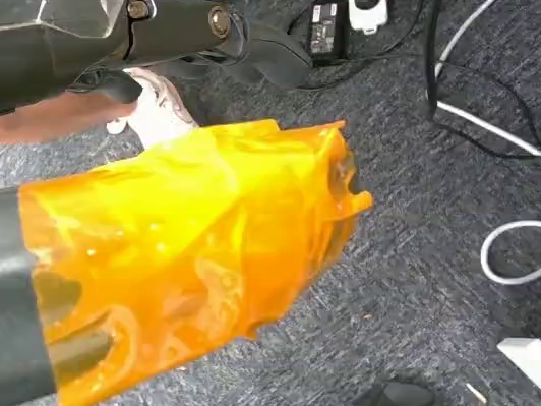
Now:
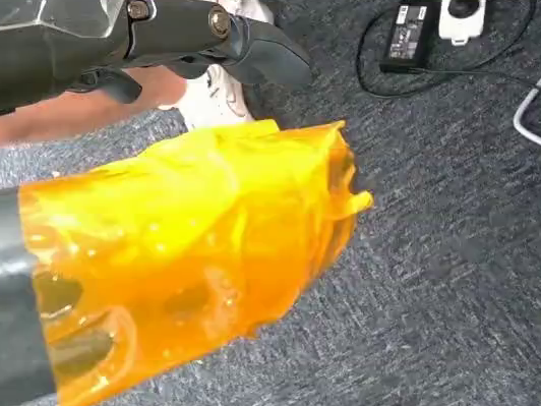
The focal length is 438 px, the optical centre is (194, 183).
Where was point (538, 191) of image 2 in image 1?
[457, 153]
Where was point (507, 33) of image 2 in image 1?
[409, 17]
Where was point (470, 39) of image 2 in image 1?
[378, 27]
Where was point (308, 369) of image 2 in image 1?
[284, 355]
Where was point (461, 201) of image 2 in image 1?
[394, 174]
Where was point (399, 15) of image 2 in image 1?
[314, 15]
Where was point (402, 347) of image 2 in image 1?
[364, 317]
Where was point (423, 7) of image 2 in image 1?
[333, 5]
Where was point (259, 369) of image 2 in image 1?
[239, 365]
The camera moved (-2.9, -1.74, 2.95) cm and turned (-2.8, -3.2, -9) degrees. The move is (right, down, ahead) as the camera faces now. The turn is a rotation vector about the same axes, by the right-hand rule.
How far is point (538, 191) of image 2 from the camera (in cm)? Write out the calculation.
Match in image 1: (457, 153)
Lens distortion: too large to triangulate
Depth by eye ~ 48.3 cm
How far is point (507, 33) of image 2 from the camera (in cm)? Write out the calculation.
Match in image 1: (409, 17)
Lens distortion: too large to triangulate
Depth by eye ~ 54.6 cm
